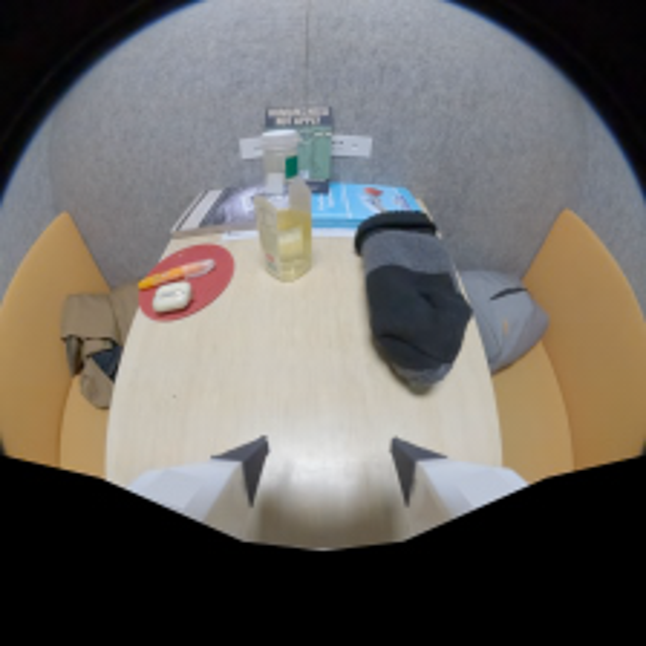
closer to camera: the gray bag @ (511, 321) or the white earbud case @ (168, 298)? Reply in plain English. Looks like the white earbud case.
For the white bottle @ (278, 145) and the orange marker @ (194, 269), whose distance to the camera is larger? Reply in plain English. I think the orange marker.
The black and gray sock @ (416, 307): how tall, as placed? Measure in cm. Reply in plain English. It's 7.4 centimetres tall.
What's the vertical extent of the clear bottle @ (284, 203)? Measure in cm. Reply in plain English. It's 19.6 centimetres tall.
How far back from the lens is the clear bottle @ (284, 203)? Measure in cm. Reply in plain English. Approximately 26.0 centimetres.
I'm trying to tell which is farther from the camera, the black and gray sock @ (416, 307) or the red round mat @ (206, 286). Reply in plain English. The red round mat sits farther back.
